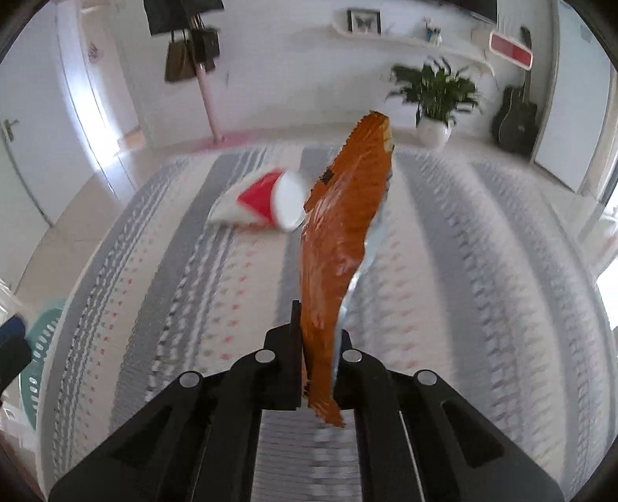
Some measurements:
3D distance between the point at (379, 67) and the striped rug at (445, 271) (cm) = 138.0
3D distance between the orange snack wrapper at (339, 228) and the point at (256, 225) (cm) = 14.5
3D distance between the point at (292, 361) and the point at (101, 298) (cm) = 22.6
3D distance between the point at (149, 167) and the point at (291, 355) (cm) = 168.7
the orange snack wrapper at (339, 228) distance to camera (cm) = 7.4
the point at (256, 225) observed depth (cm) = 20.7
